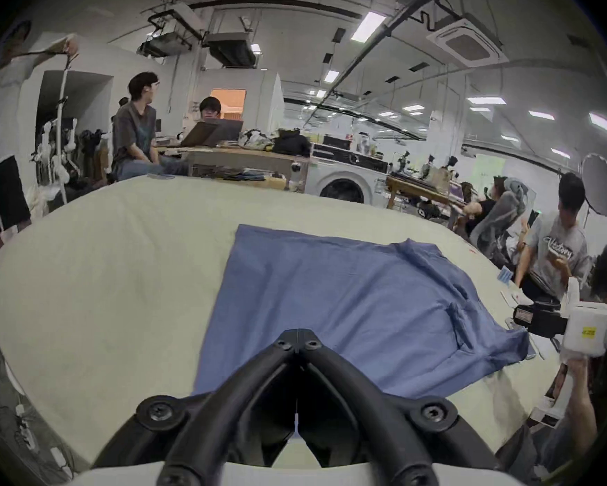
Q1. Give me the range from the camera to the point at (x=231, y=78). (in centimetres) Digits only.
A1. 424.6

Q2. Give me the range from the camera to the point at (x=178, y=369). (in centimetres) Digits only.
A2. 16.4

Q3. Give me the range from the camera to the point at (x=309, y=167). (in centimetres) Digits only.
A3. 126.9

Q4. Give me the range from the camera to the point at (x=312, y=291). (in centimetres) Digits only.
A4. 33.0

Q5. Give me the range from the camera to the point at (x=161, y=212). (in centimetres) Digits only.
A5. 48.4

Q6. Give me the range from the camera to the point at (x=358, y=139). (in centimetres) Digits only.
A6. 138.0

